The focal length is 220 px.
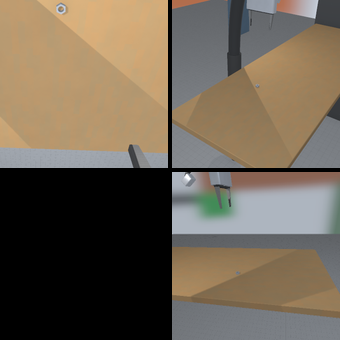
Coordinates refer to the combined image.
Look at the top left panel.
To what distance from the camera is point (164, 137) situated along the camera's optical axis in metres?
0.645

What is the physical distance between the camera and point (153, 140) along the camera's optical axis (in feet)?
2.132

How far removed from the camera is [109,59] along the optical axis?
1.540 feet

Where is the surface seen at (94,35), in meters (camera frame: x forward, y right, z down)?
(0.433, 0.021, -0.093)

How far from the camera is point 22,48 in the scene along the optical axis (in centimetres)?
43.4

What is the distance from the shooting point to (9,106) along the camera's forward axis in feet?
1.729

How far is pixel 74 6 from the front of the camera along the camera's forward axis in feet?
1.286

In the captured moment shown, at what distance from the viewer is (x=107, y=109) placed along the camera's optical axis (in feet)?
1.844

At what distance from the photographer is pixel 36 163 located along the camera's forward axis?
2.302 metres

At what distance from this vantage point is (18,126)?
57.3cm
